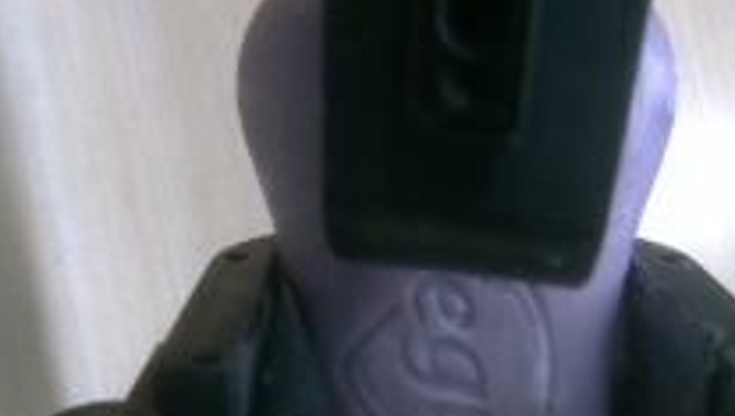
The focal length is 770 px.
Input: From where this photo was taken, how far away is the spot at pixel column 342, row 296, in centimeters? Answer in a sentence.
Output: From the lens, the spot at pixel column 342, row 296 is about 7.9 centimeters away.
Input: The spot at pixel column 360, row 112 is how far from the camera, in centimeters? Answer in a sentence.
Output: The estimated depth of the spot at pixel column 360, row 112 from the camera is 5.4 centimeters.
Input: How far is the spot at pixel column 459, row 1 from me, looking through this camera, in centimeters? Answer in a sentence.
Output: The distance from the camera to the spot at pixel column 459, row 1 is 4.9 centimeters.
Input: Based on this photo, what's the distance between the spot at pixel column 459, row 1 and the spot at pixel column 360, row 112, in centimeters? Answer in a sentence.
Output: Measured point to point, the spot at pixel column 459, row 1 and the spot at pixel column 360, row 112 are 1.0 centimeters apart.
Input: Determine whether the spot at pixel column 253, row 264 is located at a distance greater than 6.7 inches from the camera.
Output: Nope.
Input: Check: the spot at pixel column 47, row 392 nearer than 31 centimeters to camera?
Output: Yep.
